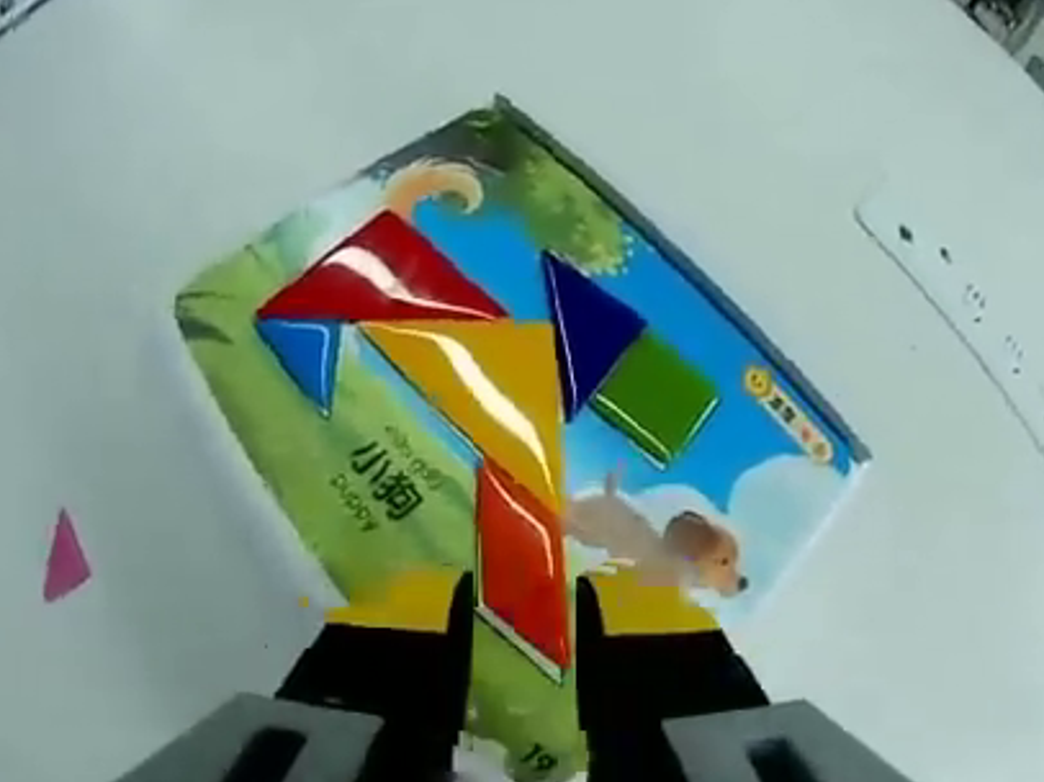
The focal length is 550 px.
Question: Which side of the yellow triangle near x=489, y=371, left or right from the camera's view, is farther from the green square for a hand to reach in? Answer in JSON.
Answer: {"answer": "left"}

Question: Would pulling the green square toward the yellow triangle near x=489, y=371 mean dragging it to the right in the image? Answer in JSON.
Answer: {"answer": "no"}

